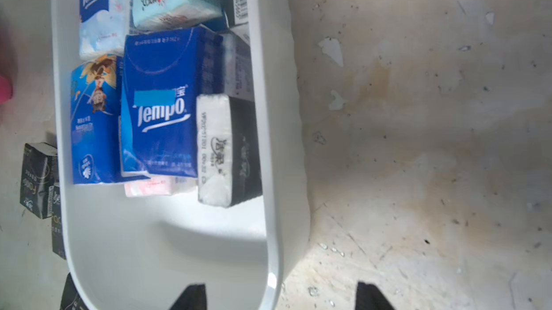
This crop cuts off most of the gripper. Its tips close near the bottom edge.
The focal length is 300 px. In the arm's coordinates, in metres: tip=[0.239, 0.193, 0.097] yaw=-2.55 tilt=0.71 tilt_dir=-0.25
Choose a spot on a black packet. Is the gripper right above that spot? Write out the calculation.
Black packet: pixel (38, 176)
Going straight down, the gripper lands at: (345, 233)
Error right in the image ≈ -0.295 m
Error up in the image ≈ 0.019 m
Image right, in the arm's axes = (cos(yaw), sin(yaw)) = (cos(-2.55), sin(-2.55)) = (-0.830, -0.558)
Image up, in the arm's axes = (-sin(yaw), cos(yaw)) = (0.558, -0.830)
Move = error right × image right + error up × image up = -0.295 × (-0.830, -0.558) + 0.019 × (0.558, -0.830) = (0.255, 0.149) m
Goal = tip + move = (0.239, 0.193) + (0.255, 0.149) = (0.494, 0.342) m
Length of the move = √(0.255² + 0.149²) = 0.295 m
Lined up (within 0.02 m)? 0.295 ≥ 0.02, so no
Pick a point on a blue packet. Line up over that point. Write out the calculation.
Blue packet: pixel (94, 93)
Going straight down, the gripper lands at: (345, 233)
Error right in the image ≈ -0.132 m
Error up in the image ≈ 0.076 m
Image right, in the arm's axes = (cos(yaw), sin(yaw)) = (cos(-2.55), sin(-2.55)) = (-0.830, -0.558)
Image up, in the arm's axes = (-sin(yaw), cos(yaw)) = (0.558, -0.830)
Move = error right × image right + error up × image up = -0.132 × (-0.830, -0.558) + 0.076 × (0.558, -0.830) = (0.152, 0.011) m
Goal = tip + move = (0.239, 0.193) + (0.152, 0.011) = (0.391, 0.204) m
Length of the move = √(0.152² + 0.011²) = 0.152 m
Lined up to begin with (within 0.02 m)? 0.152 ≥ 0.02, so no
